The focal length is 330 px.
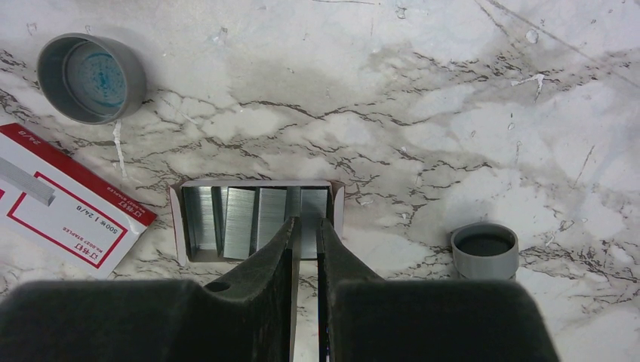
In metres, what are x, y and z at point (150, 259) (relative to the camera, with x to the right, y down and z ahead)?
(-0.087, 0.039, 0.164)

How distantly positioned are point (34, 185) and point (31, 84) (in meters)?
0.041

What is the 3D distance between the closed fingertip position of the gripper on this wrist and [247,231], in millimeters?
34

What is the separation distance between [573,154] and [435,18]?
10.0 cm

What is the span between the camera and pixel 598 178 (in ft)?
0.554

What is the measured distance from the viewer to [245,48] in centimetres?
13.5

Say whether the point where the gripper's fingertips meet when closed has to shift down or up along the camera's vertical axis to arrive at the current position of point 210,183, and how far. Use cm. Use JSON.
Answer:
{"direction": "up", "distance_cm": 1.9}

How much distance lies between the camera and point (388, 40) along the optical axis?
0.453 feet

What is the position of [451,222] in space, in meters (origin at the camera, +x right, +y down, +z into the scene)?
(0.068, 0.021, 0.171)

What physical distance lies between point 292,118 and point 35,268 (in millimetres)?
148

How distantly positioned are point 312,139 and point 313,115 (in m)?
0.011

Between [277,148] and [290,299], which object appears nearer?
[290,299]

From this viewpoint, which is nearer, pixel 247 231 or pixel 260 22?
pixel 260 22

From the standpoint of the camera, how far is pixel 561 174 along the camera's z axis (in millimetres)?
166

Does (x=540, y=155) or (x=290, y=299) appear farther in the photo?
(x=540, y=155)

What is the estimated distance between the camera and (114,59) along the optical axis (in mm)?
130

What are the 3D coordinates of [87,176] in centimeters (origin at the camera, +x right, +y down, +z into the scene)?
(-10.3, -0.3, 14.3)

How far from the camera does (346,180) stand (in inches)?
6.23

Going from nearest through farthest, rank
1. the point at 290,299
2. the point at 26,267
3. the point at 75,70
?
the point at 290,299
the point at 75,70
the point at 26,267

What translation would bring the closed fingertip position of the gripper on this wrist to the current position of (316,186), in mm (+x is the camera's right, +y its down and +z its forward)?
(3, -17, 5)

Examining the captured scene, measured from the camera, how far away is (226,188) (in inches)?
6.05

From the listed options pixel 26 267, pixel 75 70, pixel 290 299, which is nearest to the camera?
pixel 290 299

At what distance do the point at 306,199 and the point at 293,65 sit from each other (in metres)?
0.060

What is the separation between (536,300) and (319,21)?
198 millimetres

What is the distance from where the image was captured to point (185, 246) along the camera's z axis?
0.515ft

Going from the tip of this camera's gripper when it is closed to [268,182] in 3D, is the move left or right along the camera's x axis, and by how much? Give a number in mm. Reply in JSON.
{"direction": "left", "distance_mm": 20}

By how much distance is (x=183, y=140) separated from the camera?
0.146 metres
